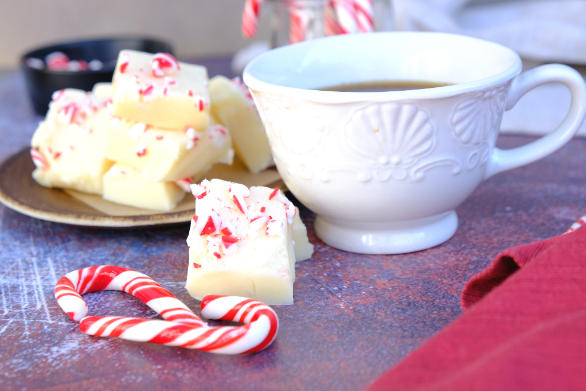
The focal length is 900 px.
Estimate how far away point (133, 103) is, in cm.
35.3
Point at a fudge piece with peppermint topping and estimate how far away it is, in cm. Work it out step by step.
Location: (167, 150)
Endpoints: (106, 145), (233, 153)
Apparent size = sqrt((233 - 106)^2 + (153 - 145)^2) = 127 px
Physical size ≈ 5.1 cm
Depth = focal length * physical size / apparent size = 900 * 5.1 / 127 = 36.1 cm
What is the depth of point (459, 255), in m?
0.33
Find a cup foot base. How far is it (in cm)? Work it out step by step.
Location: (387, 233)
Endpoints: (317, 236), (454, 231)
Apparent size = sqrt((454 - 317)^2 + (236 - 231)^2) = 137 px
Physical size ≈ 5.2 cm
Depth = focal length * physical size / apparent size = 900 * 5.2 / 137 = 34.2 cm
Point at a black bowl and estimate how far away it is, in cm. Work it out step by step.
Location: (81, 77)
Endpoints: (26, 84), (164, 42)
Apparent size = sqrt((164 - 26)^2 + (84 - 42)^2) = 144 px
Physical size ≈ 8.3 cm
Depth = focal length * physical size / apparent size = 900 * 8.3 / 144 = 51.9 cm
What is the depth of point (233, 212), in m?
0.31
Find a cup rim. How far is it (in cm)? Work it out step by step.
Location: (383, 95)
Endpoints: (245, 80), (519, 71)
Apparent size = sqrt((519 - 245)^2 + (80 - 71)^2) = 274 px
Physical size ≈ 9.3 cm
Depth = focal length * physical size / apparent size = 900 * 9.3 / 274 = 30.5 cm
